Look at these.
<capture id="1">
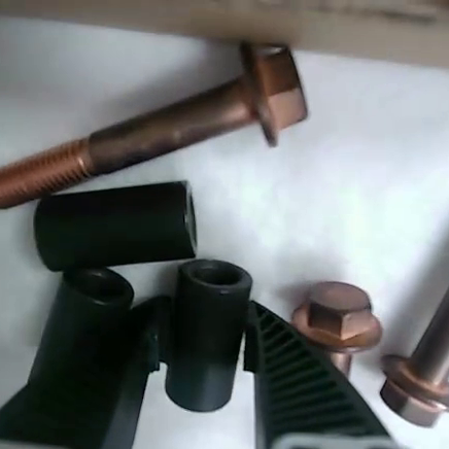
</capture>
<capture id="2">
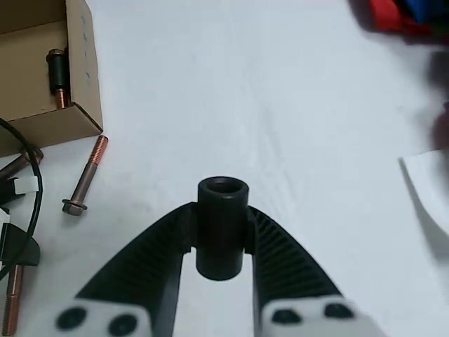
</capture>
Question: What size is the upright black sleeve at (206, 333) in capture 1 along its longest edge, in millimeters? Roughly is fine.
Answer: 43 mm

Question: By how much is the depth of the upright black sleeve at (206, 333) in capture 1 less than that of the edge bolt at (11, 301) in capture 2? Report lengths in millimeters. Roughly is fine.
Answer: 124 mm

